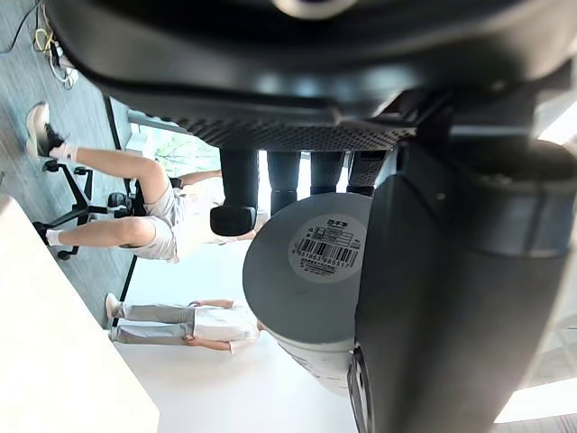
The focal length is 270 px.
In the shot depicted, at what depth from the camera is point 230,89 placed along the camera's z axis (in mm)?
47

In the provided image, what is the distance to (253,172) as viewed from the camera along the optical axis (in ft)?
0.412

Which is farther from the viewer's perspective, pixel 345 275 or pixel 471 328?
pixel 345 275

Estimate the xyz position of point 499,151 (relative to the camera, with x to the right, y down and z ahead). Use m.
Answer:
(0.029, -0.011, 0.040)

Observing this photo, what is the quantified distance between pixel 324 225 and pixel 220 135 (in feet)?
0.167

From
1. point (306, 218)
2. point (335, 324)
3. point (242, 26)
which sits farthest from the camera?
point (306, 218)

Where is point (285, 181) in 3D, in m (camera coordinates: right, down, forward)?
(-0.008, -0.024, 0.136)

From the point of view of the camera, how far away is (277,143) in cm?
8.4

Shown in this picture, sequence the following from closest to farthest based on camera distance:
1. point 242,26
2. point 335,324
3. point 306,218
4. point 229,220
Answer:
1. point 242,26
2. point 335,324
3. point 306,218
4. point 229,220

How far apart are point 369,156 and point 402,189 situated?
7.5cm

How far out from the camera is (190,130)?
68mm

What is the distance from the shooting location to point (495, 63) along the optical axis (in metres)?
0.039

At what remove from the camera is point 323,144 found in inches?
3.22

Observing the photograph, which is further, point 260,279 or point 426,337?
point 260,279

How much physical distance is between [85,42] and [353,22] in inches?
1.63

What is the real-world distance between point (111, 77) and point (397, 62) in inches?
1.88

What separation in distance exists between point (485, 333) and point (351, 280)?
52 mm

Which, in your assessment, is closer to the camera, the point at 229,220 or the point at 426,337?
the point at 426,337

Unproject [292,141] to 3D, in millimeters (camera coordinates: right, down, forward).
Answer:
(-3, -27, 82)

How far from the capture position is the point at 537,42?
1.46 inches

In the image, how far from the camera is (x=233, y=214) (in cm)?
13.5

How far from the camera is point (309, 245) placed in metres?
0.103
